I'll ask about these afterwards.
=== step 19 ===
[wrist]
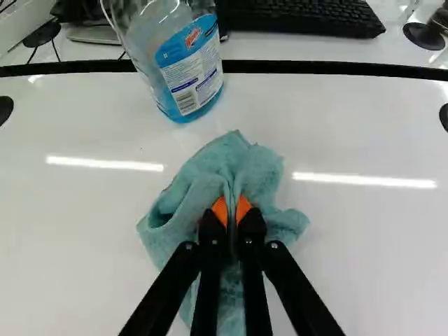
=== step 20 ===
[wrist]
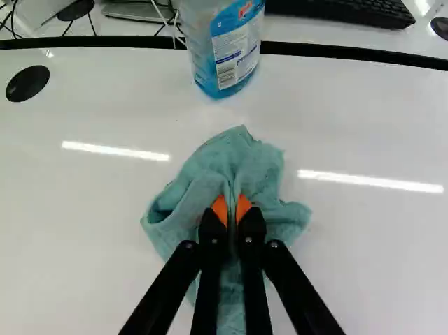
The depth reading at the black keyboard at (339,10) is 12.1 in.
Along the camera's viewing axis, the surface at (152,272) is 7.7 in out.
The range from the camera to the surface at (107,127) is 10.2 in.
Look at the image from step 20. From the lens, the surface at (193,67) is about 9.7 in away.
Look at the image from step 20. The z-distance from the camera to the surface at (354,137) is 9.7 in.
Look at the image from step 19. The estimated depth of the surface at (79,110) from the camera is 10.9 in.
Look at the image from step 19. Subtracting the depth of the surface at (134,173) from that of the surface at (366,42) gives 3.1 in.
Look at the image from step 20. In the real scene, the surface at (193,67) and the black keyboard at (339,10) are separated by 12.3 in, point to point.
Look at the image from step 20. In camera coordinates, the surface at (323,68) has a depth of 11.4 in.
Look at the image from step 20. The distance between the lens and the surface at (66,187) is 9.1 in.
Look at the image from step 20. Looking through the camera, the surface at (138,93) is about 11.0 in away.
